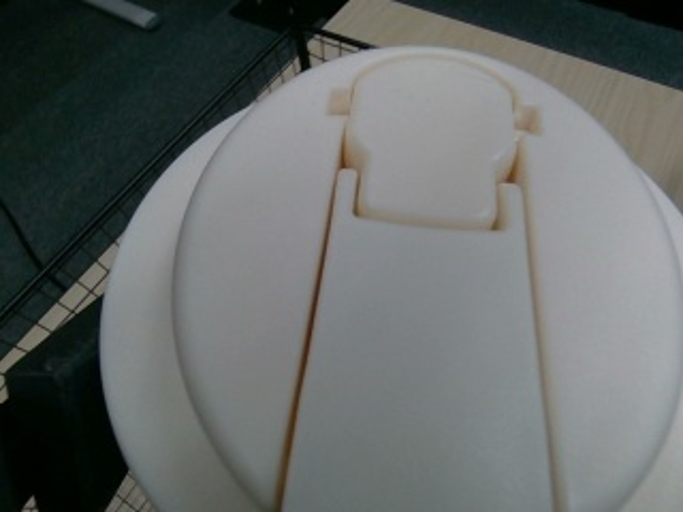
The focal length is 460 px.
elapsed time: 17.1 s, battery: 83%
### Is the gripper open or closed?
Can't tell from this view

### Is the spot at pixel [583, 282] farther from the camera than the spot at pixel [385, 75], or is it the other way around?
The spot at pixel [385, 75].

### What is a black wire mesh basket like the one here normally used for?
Holding or storing items

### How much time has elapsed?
17.1 s

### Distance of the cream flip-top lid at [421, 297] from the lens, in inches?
Around 2.4 inches.

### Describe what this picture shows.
A close-up from above of a round, cream-coloured plastic lid with a hinged flap, with a black wire mesh, a pale wood-look surface and dark carpet behind it.

